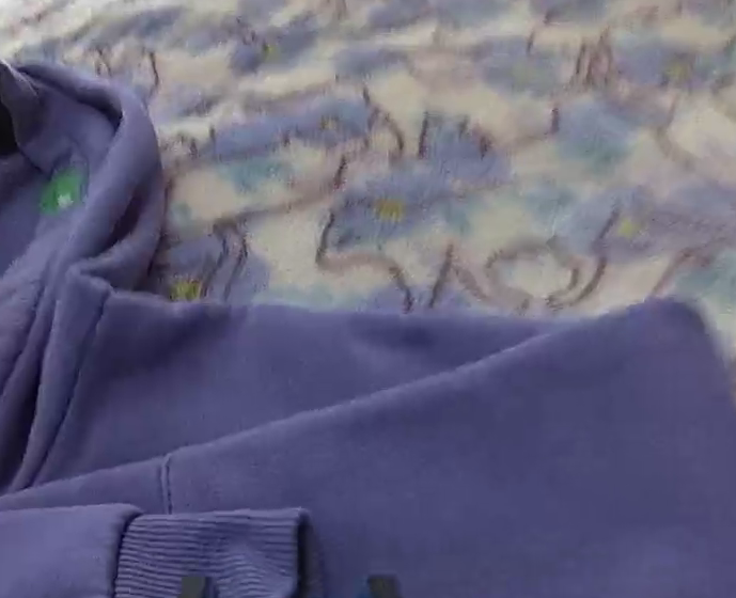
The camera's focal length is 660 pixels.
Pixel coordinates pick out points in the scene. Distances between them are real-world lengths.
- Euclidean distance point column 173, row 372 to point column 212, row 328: 2.1 cm.
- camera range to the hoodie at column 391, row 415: 18.0 cm.
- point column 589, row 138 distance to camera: 27.9 cm.
